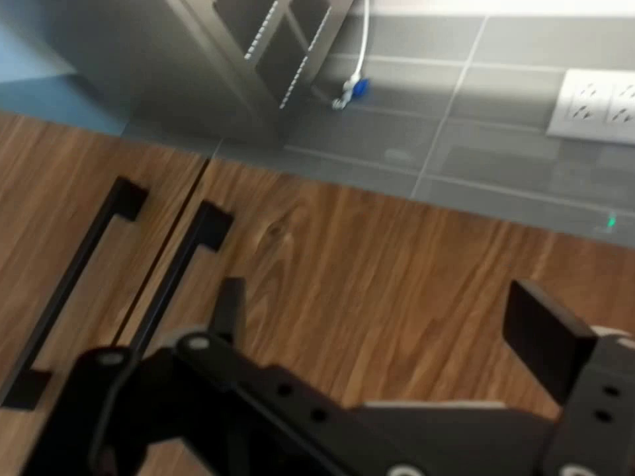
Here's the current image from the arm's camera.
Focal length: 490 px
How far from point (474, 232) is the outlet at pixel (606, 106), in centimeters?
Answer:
around 50.2 cm
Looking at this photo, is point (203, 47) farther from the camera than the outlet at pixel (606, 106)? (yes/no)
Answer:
no
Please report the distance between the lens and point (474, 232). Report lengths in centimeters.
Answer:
around 31.8 cm
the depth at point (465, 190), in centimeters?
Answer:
around 71.5 cm
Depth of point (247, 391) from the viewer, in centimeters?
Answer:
around 9.0 cm
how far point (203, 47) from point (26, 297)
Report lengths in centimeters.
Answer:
around 35.7 cm
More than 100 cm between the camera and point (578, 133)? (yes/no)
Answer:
no
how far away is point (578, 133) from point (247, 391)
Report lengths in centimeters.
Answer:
around 72.3 cm
